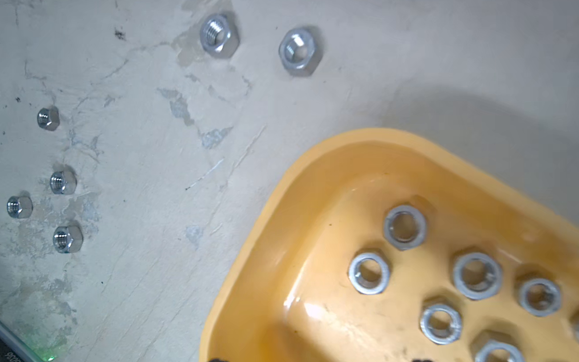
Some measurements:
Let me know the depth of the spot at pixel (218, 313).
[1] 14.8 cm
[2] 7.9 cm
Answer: [1] 14.8 cm
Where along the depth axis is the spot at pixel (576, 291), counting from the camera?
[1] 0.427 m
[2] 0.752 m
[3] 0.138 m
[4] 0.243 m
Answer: [3] 0.138 m
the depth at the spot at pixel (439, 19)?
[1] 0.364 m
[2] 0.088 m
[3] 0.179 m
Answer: [3] 0.179 m
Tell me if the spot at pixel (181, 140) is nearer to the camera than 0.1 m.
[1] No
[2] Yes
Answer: [1] No
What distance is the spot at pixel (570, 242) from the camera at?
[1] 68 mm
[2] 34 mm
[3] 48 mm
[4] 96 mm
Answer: [4] 96 mm
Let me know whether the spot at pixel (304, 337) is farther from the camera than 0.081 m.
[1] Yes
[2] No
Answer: [1] Yes
